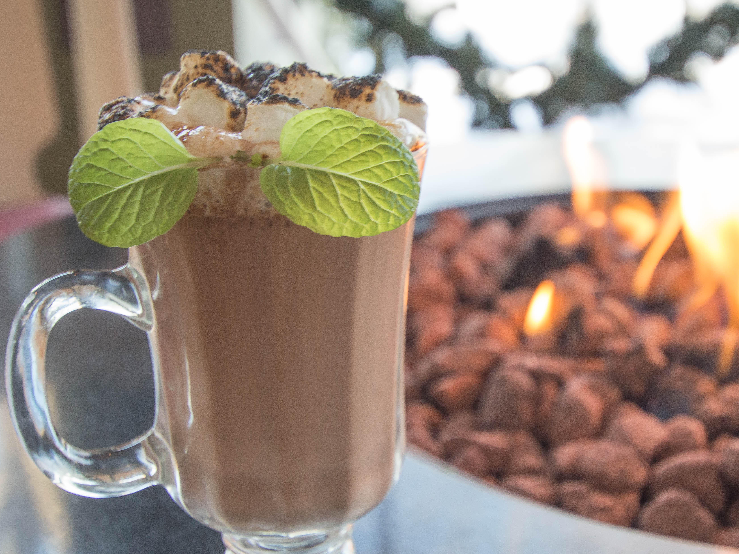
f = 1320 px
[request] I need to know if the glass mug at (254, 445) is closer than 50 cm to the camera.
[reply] Yep
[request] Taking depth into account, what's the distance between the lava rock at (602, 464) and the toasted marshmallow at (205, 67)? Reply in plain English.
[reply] The distance separating the lava rock at (602, 464) and the toasted marshmallow at (205, 67) is roughly 20.6 cm.
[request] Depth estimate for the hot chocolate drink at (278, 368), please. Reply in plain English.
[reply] From where the picture was taken, the hot chocolate drink at (278, 368) is about 31.0 cm away.
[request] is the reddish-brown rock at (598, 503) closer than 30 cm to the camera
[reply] Nope
